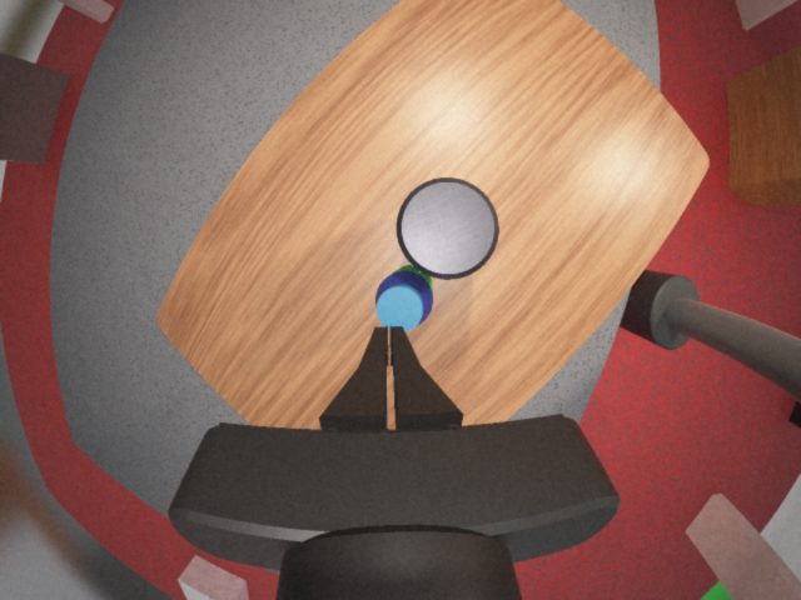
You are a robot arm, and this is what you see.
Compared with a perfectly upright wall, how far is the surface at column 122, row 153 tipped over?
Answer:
90 degrees.
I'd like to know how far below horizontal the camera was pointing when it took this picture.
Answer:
79 degrees.
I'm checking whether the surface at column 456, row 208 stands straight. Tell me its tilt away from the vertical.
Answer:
90 degrees.
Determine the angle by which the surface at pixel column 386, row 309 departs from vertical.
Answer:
90 degrees.
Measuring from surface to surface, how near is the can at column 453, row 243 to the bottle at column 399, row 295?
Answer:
0.2 inches.
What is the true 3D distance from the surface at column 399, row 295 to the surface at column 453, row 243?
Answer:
1.9 inches.
